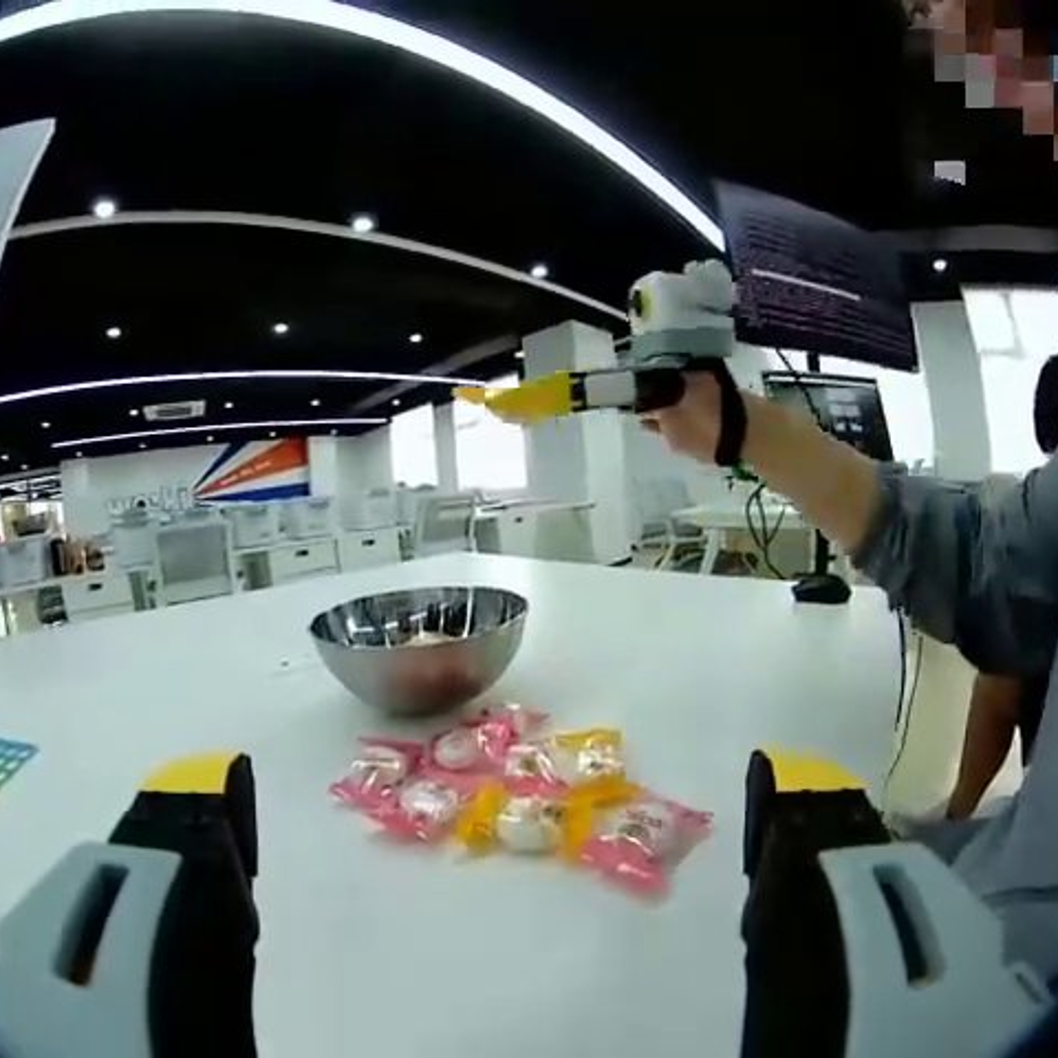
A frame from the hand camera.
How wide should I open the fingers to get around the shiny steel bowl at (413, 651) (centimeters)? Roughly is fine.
16

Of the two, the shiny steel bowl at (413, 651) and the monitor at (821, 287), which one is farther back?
monitor

